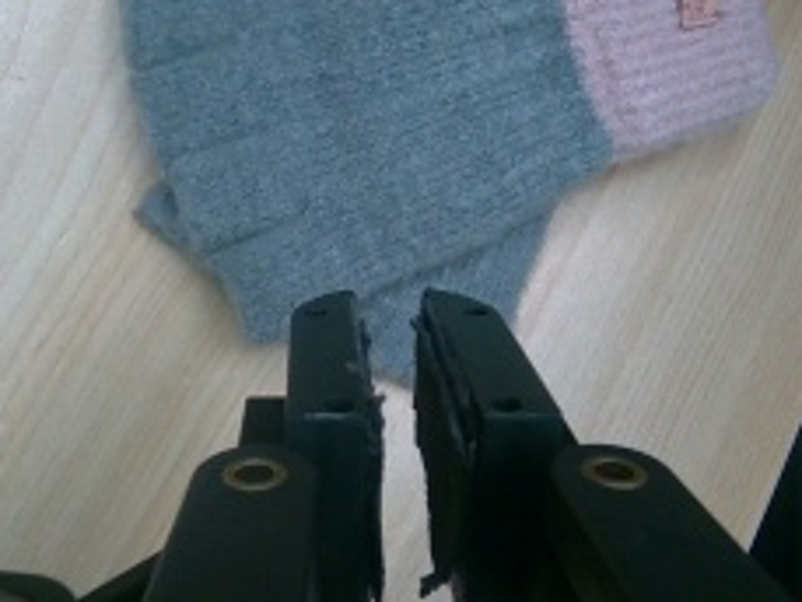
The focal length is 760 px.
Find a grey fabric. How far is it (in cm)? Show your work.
Location: (372, 127)
Endpoints: (166, 179), (605, 136)
Span in the image = √((605 - 166)² + (179 - 136)²) = 441 px
Physical span ≈ 10.8 cm
Distance = focal length × physical span / span in the image = 760 × 10.8 / 441 = 18.6 cm
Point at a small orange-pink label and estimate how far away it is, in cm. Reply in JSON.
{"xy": [698, 8], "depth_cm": 19.7}
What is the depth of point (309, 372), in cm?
9.2
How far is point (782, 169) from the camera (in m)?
0.216
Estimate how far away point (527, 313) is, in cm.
19.6
